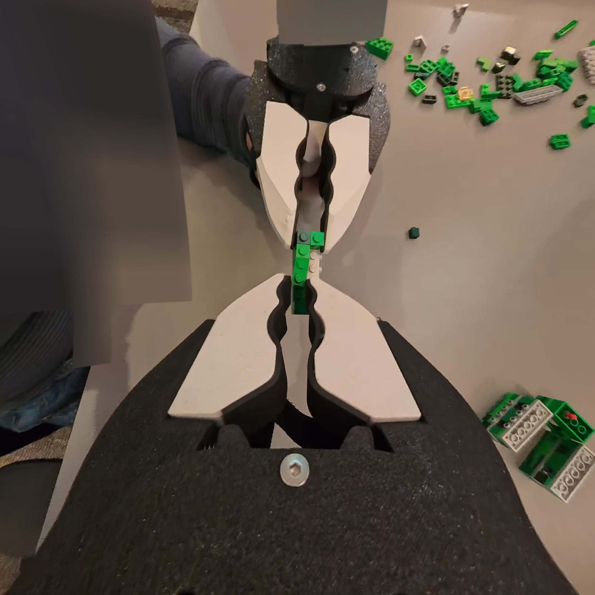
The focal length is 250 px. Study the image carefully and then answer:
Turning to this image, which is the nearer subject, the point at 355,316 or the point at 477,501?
the point at 477,501

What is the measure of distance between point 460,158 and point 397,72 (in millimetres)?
136

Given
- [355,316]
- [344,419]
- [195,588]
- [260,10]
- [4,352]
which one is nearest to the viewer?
[195,588]

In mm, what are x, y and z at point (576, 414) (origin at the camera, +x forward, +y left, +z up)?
(217, -243, -102)

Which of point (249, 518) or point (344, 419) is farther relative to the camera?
point (344, 419)

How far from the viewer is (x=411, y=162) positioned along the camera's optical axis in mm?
293

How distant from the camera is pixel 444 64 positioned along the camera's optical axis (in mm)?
305

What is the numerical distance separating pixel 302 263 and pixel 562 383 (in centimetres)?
30.8

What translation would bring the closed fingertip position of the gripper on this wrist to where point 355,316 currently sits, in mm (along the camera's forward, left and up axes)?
(-46, -23, -17)

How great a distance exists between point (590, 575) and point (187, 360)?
16.08 inches

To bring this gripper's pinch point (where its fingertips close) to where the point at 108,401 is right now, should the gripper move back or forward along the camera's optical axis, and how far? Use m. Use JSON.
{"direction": "forward", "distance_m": 0.114}

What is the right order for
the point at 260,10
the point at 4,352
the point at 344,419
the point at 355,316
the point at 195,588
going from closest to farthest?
the point at 195,588
the point at 344,419
the point at 355,316
the point at 4,352
the point at 260,10

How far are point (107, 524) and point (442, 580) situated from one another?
0.054m

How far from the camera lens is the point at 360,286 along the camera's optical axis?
272mm

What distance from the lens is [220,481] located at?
0.048 m

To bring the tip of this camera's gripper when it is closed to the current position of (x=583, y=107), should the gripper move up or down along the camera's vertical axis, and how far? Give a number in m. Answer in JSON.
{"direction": "up", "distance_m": 0.217}

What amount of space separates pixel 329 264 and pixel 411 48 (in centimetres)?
30.1

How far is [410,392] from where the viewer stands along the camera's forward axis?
2.71 inches

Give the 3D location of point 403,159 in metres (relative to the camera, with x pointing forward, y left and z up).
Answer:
(0.293, -0.125, 0.162)

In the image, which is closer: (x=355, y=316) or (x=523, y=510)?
(x=523, y=510)

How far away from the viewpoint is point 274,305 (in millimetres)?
102

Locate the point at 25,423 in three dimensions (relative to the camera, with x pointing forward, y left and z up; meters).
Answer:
(0.289, 0.314, -0.146)

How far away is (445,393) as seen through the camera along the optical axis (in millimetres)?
69

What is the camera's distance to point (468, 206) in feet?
0.929

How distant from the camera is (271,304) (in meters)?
0.102

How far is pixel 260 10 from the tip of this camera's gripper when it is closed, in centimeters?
41.3

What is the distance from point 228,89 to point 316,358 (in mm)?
264
